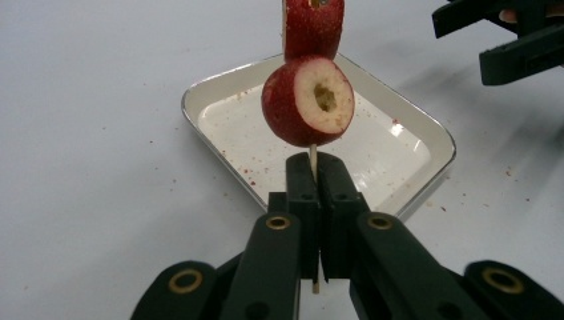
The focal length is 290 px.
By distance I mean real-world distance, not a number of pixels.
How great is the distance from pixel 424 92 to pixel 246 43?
17.6cm

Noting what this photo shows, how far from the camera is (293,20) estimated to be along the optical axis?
90 millimetres

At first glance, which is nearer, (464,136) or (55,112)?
(55,112)

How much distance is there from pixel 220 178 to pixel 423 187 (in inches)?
4.79

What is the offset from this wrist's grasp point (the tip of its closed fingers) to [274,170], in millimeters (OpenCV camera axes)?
(-15, 0, 68)

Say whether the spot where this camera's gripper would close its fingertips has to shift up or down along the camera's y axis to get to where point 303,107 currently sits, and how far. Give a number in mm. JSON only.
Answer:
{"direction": "up", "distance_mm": 22}

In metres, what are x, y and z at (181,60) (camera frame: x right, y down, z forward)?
(-0.084, -0.083, 0.242)

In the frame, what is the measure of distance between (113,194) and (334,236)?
133 mm

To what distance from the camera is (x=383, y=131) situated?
0.221 metres

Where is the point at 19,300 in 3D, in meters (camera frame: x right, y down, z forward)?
(-0.109, 0.059, 0.120)

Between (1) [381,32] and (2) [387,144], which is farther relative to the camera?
(1) [381,32]

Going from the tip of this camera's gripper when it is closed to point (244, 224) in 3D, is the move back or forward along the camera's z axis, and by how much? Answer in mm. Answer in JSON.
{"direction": "forward", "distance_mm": 44}

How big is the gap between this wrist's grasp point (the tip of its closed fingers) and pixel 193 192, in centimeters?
8.1

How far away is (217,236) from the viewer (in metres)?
0.150

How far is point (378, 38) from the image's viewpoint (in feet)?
1.078

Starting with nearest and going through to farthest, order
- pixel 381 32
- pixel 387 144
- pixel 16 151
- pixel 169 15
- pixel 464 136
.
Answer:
pixel 16 151 → pixel 387 144 → pixel 464 136 → pixel 169 15 → pixel 381 32

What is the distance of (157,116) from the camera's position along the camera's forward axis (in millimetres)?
198

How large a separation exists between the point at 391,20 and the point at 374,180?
275mm

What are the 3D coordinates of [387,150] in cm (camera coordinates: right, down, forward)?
(7.7, -0.7, 20.8)

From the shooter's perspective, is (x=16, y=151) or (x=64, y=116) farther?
(x=64, y=116)

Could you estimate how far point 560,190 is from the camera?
0.214m

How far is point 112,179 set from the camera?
16.2 cm

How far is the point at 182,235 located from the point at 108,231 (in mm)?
36

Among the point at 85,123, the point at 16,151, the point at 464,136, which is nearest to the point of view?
the point at 16,151

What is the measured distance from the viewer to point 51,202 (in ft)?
0.486

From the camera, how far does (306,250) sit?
0.077m

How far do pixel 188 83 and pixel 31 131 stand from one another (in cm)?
10.3
